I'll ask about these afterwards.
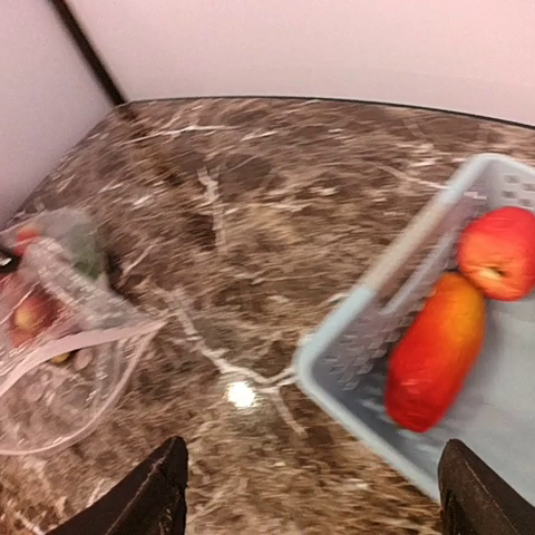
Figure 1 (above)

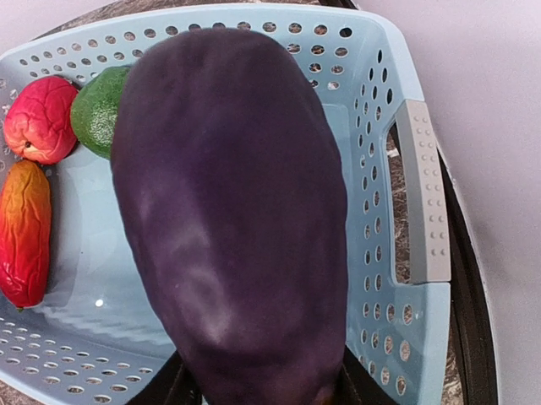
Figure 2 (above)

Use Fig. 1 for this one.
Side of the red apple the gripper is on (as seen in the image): left
